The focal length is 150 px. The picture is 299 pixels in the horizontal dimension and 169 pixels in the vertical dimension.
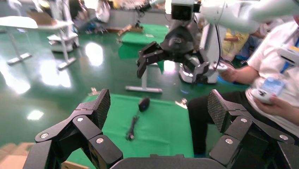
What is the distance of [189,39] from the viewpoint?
1.204 ft

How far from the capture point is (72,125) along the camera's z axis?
0.349ft

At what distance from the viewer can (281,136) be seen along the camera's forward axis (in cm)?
9.2

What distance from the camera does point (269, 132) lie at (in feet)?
0.313

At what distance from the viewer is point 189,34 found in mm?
366

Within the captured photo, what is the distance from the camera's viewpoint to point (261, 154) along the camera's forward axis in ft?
0.320

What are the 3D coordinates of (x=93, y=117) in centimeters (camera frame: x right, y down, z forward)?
(-4.3, 2.4, 11.8)

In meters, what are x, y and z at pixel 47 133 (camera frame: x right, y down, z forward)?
(-0.063, 0.029, 0.094)

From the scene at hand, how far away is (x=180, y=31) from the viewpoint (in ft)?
1.202

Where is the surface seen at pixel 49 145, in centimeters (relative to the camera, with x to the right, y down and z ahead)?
(-5.4, 3.2, 8.2)

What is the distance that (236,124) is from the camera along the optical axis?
100mm

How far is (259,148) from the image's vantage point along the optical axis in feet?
0.319
